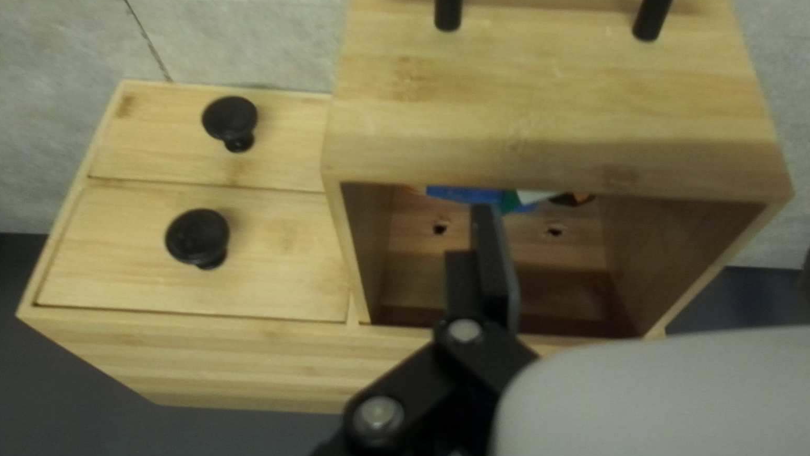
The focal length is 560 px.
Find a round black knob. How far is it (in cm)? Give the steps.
Position in the image: (196, 238)
Edges: (169, 226), (226, 246)
Span in pixels = √((226 − 169)² + (246 − 226)²) = 60 px
True span ≈ 3.0 cm
Depth = focal length × true span / span in pixels = 560 × 3.0 / 60 = 28.0 cm
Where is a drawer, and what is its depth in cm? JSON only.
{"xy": [158, 147], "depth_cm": 33.4}
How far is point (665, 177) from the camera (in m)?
0.189
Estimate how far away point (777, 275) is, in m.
0.635
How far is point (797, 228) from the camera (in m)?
0.516
